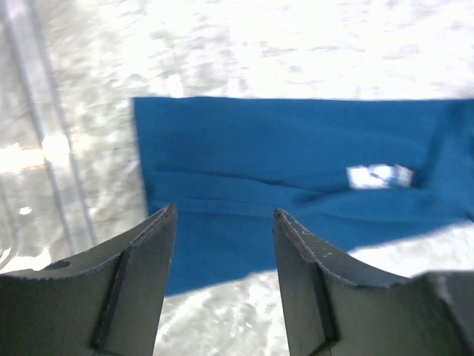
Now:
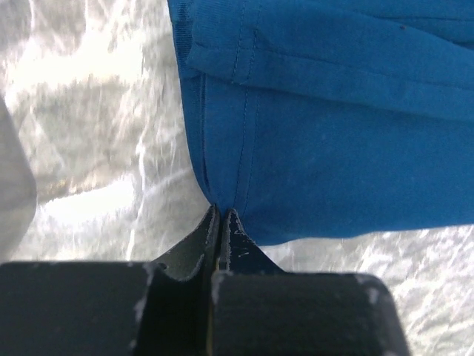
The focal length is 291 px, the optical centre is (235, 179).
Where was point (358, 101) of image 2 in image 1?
[231, 212]
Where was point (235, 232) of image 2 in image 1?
on the gripper
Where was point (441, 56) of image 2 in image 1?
[264, 189]
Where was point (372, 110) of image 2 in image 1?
[239, 214]
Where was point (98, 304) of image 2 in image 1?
on the gripper
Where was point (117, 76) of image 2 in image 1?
[114, 214]
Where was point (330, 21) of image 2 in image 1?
[212, 181]
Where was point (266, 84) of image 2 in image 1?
[187, 210]
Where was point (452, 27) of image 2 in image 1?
[267, 176]
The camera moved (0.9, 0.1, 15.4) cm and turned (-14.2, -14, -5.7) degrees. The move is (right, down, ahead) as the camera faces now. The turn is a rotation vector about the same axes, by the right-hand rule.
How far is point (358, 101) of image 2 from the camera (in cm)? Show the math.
Same point in image 1: (231, 212)
Lens distortion: small
Without the rotation = (231, 212) rotated by (14.2, 14, 5.7) degrees = (304, 142)
Shift in x = 304 − 358 = -54 px
Pixels from centre = 304 − 235 = 69 px
Depth = (focal length × move right − pixels from centre × move ahead) ÷ shift = (291 × 0.9 − 69 × 15.4) ÷ (-54) = (261.9 − 1062.6) ÷ (-54) = -800.7 ÷ (-54) = 14.8 cm
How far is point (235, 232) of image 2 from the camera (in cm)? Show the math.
Same point in image 1: it moves with the camera, so can't triangulate
Depth ≈ 10.7 cm
